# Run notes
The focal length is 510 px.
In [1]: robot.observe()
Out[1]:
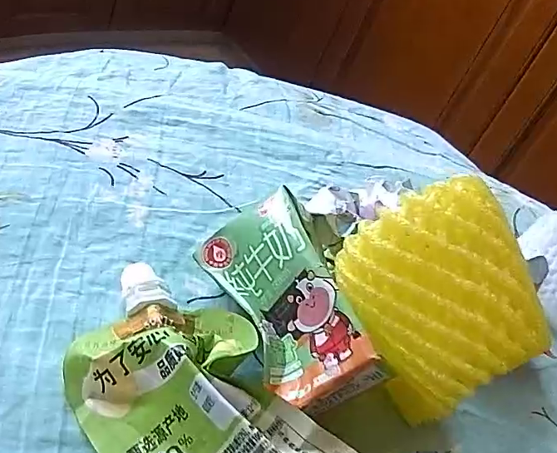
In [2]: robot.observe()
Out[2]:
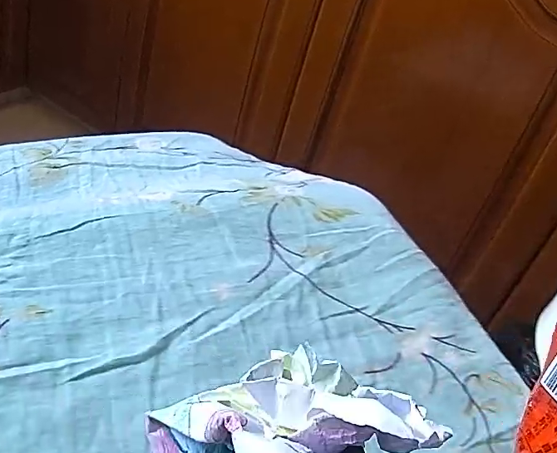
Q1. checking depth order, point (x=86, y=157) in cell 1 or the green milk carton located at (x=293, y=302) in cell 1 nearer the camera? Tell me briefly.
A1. Looks like the green milk carton located at (x=293, y=302) in cell 1.

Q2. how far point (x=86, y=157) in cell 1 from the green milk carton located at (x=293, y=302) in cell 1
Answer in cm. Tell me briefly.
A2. It's about 14.5 centimetres.

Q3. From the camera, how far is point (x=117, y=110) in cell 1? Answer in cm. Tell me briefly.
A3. Roughly 29.5 centimetres.

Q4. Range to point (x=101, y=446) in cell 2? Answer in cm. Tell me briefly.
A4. It's about 17.8 centimetres away.

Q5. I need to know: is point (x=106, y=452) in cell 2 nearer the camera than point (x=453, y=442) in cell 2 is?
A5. Yep.

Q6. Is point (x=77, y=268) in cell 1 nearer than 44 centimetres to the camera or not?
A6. Yep.

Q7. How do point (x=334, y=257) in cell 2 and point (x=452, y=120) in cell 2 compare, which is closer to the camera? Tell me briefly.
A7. Point (x=334, y=257) in cell 2 is closest.

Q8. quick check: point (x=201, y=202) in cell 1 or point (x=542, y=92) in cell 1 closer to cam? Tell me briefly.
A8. The nearer one is point (x=201, y=202) in cell 1.

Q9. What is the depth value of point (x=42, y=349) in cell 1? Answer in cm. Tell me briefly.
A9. Its depth is about 17.1 centimetres.

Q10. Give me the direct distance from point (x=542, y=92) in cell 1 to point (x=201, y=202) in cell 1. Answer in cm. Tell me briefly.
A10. Looks like 71.1 centimetres.

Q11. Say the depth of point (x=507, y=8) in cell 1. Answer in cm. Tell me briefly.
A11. Point (x=507, y=8) in cell 1 sits about 77.3 centimetres away.

